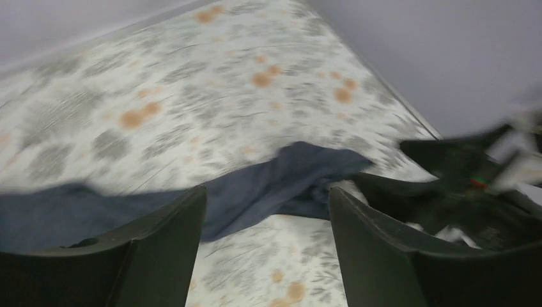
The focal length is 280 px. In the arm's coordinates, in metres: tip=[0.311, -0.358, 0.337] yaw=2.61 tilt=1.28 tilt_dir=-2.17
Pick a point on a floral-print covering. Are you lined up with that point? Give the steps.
Floral-print covering: at (166, 108)
Where the gripper would land if lowered straight down: (225, 246)
Error right in the image ≈ -0.125 m
Error up in the image ≈ 0.240 m
Image right, in the arm's axes = (cos(yaw), sin(yaw)) = (cos(2.61), sin(2.61)) = (-0.862, 0.507)
Image up, in the arm's axes = (-sin(yaw), cos(yaw)) = (-0.507, -0.862)
Move = error right × image right + error up × image up = -0.125 × (-0.862, 0.507) + 0.240 × (-0.507, -0.862) = (-0.014, -0.270) m
New position = tip + move = (0.311, -0.358) + (-0.014, -0.270) = (0.297, -0.628) m
Distance to move = √((-0.014)² + (-0.270)²) = 0.270 m
Lined up (within 0.02 m)? 0.270 ≥ 0.02, so no
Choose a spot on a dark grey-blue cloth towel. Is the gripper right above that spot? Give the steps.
Dark grey-blue cloth towel: at (59, 215)
Where the gripper would land if lowered straight down: (225, 246)
Error right in the image ≈ -0.249 m
Error up in the image ≈ 0.037 m
Image right, in the arm's axes = (cos(yaw), sin(yaw)) = (cos(2.61), sin(2.61)) = (-0.862, 0.507)
Image up, in the arm's axes = (-sin(yaw), cos(yaw)) = (-0.507, -0.862)
Move = error right × image right + error up × image up = -0.249 × (-0.862, 0.507) + 0.037 × (-0.507, -0.862) = (0.196, -0.158) m
New position = tip + move = (0.311, -0.358) + (0.196, -0.158) = (0.507, -0.516) m
Distance to move = √(0.196² + (-0.158)²) = 0.252 m
Lined up (within 0.02 m)? 0.252 ≥ 0.02, so no
